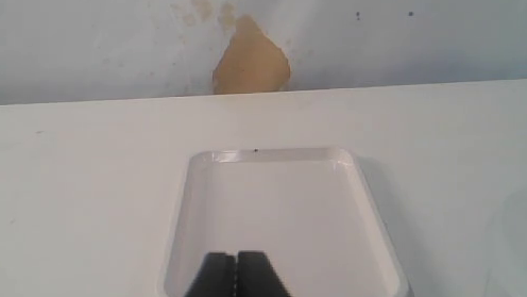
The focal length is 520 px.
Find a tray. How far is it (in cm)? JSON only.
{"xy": [299, 207], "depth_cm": 47.5}
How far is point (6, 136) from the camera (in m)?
0.635
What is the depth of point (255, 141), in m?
0.592
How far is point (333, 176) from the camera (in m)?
0.519
